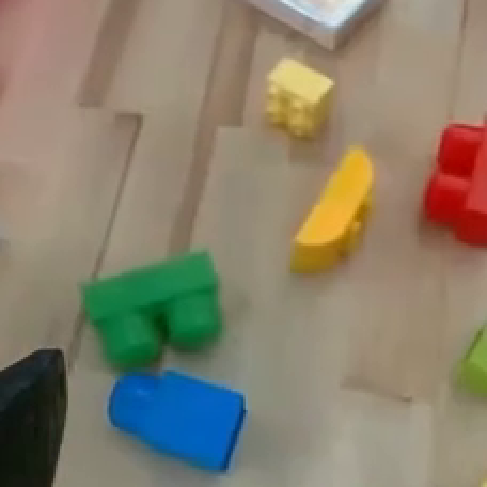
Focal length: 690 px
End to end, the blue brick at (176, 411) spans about 59 millimeters.
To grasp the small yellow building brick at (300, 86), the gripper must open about 38 millimeters.
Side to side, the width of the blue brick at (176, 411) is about 33 millimeters.
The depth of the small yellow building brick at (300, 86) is 373 millimeters.
